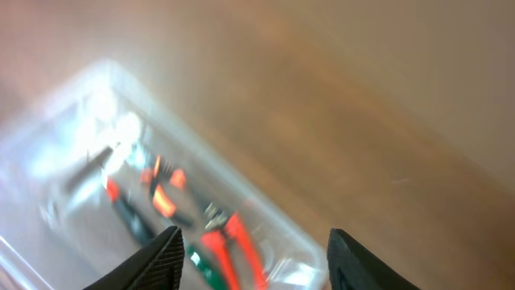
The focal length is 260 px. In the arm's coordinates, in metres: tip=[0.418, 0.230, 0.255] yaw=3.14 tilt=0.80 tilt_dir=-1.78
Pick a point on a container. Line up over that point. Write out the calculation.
Container: at (67, 240)
Spot straight below the gripper: (213, 239)
Error right in the image ≈ -0.172 m
Error up in the image ≈ -0.002 m
Image right, in the arm's axes = (cos(yaw), sin(yaw)) = (cos(3.14), sin(3.14)) = (-1.000, 0.002)
Image up, in the arm's axes = (-sin(yaw), cos(yaw)) = (-0.002, -1.000)
Move = error right * image right + error up * image up = -0.172 * (-1.000, 0.002) + (-0.002) * (-0.002, -1.000) = (0.172, 0.002) m
New position = tip + move = (0.418, 0.230) + (0.172, 0.002) = (0.590, 0.232) m
Distance to move = sqrt(0.172^2 + 0.002^2) = 0.172 m
Lined up before the move (within 0.02 m)? 0.172 >= 0.02, so no
